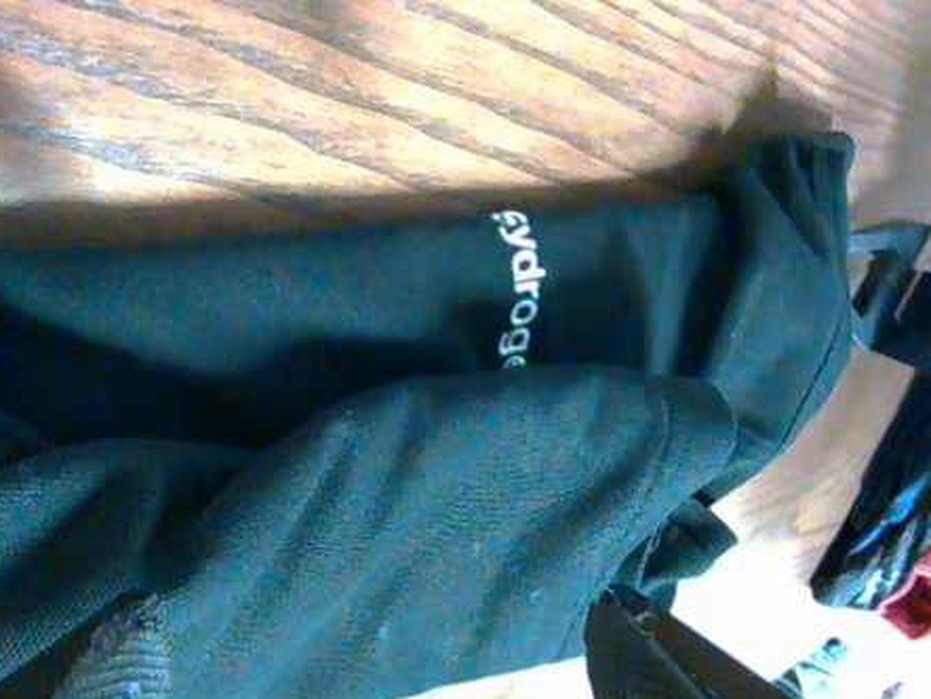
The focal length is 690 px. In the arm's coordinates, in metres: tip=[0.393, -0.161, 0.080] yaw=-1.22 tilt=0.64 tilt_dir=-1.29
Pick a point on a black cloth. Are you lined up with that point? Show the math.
Black cloth: pixel (209, 428)
Where the gripper would land if lowered straight down: (165, 394)
Gap right in the image ≈ 0.008 m
Gap up in the image ≈ -0.011 m
Image right, in the arm's axes = (cos(yaw), sin(yaw)) = (cos(-1.22), sin(-1.22)) = (0.344, -0.939)
Image up, in the arm's axes = (-sin(yaw), cos(yaw)) = (0.939, 0.344)
Move = gap right × image right + gap up × image up = 0.008 × (0.344, -0.939) + (-0.011) × (0.939, 0.344) = (-0.008, -0.011) m
Target = tip + move = (0.393, -0.161) + (-0.008, -0.011) = (0.385, -0.172) m
Length of the move = √((-0.008)² + (-0.011)²) = 0.014 m
Lined up (within 0.02 m)? 0.014 < 0.02, so yes
